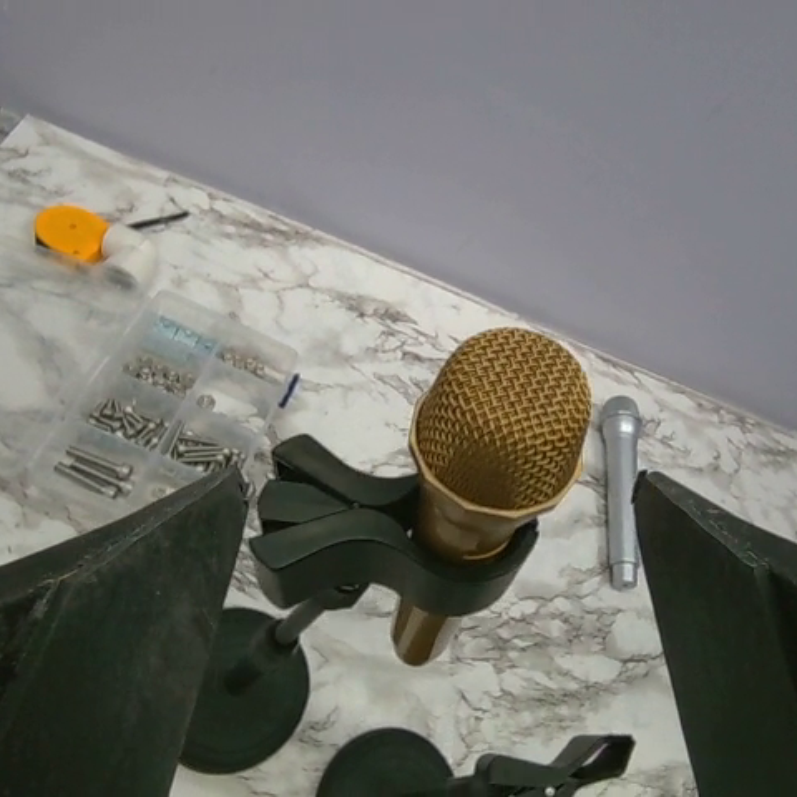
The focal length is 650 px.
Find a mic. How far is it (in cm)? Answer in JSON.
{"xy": [503, 415], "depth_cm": 15.6}
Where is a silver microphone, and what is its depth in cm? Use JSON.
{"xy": [621, 422], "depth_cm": 76.5}
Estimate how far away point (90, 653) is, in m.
0.091
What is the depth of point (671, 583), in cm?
12.6
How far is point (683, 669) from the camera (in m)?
0.119
